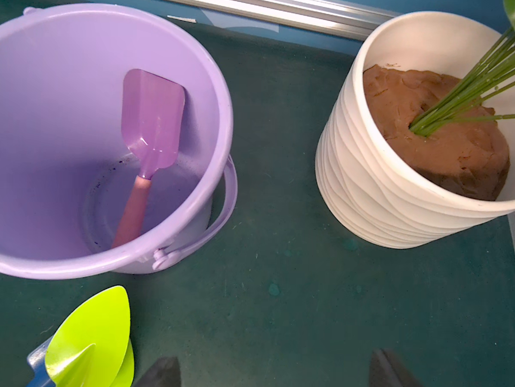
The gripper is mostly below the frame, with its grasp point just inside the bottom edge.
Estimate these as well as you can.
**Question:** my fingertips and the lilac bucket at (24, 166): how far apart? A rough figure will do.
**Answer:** 30 centimeters

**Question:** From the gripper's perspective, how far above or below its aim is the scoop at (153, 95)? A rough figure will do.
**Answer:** 6 centimeters up

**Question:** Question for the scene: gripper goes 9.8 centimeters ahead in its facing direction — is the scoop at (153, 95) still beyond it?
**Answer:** yes

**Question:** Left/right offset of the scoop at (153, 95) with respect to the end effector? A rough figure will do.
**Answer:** 11 centimeters left

